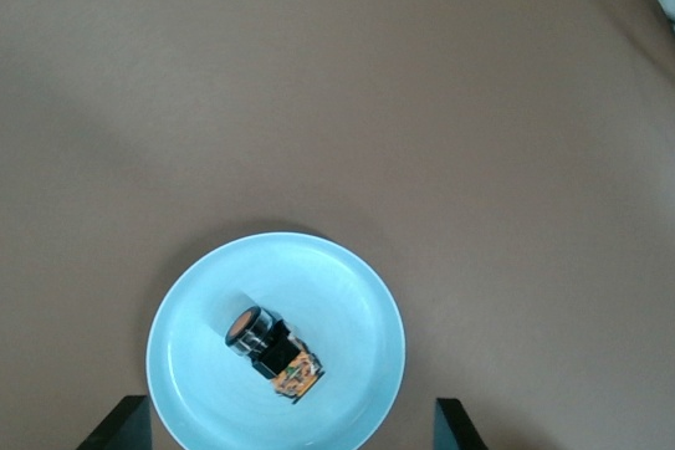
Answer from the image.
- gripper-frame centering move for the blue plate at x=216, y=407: Left: 6.9 cm / down: 7.8 cm.
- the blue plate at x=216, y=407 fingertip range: 21.5 cm.
